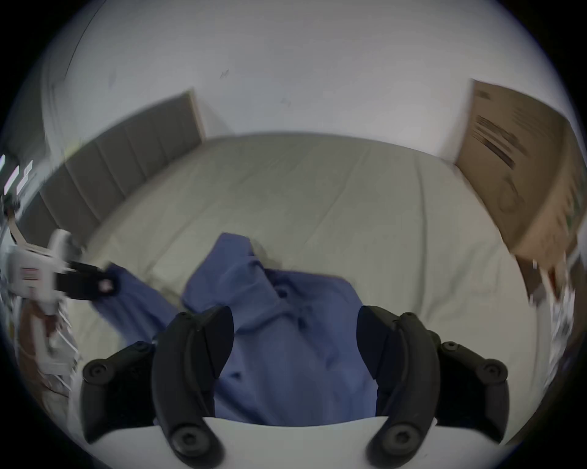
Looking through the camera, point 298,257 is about 29.2 cm away.
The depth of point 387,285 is 24.3 cm.
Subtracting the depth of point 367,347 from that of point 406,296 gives 14.2 cm.
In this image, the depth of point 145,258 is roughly 30.5 cm.
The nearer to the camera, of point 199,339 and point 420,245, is point 199,339.
